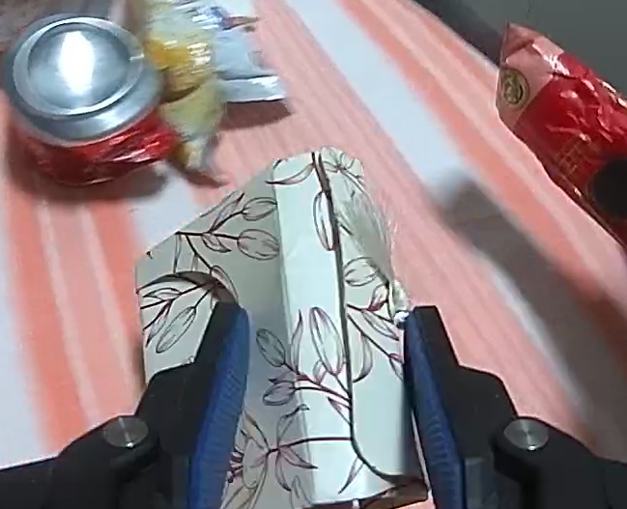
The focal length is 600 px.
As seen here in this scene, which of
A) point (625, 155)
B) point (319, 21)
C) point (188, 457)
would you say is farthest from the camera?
point (319, 21)

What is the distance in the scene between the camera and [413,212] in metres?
0.233

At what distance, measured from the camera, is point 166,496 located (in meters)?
0.072

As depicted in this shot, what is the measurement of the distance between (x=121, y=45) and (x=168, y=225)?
0.241 feet

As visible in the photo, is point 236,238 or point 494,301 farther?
point 494,301

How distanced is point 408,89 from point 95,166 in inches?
5.80

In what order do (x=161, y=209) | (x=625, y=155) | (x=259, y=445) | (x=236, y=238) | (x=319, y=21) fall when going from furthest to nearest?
(x=319, y=21), (x=161, y=209), (x=625, y=155), (x=236, y=238), (x=259, y=445)

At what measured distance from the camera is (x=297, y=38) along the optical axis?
28.7 centimetres

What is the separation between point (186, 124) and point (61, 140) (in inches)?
2.03

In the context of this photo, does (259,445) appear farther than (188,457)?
Yes

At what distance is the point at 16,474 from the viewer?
2.93 inches

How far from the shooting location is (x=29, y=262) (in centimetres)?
21.1

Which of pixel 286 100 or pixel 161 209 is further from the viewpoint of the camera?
pixel 286 100

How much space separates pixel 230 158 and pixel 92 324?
9.1cm

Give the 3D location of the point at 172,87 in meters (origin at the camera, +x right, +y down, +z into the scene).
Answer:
(-0.056, -0.065, 0.224)

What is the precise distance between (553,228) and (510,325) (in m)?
0.051

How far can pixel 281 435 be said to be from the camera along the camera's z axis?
10.5 cm

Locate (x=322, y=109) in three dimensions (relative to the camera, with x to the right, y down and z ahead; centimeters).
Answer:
(0.4, -6.5, 26.1)

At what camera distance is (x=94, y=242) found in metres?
0.219

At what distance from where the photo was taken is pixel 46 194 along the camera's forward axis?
0.754 ft

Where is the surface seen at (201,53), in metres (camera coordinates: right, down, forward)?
(-0.046, -0.080, 0.227)

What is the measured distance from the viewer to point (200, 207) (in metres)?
0.233

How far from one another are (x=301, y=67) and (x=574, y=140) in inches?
5.95
